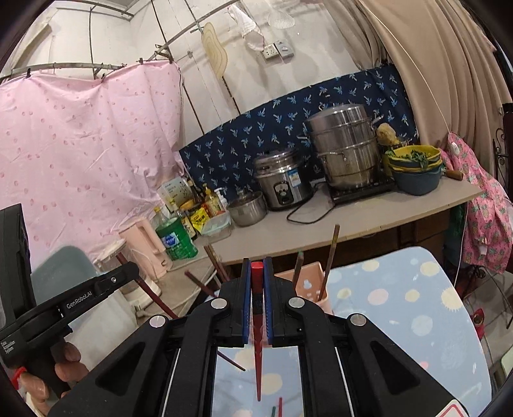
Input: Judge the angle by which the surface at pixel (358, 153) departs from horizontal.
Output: 88°
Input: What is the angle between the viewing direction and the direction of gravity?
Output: 69°
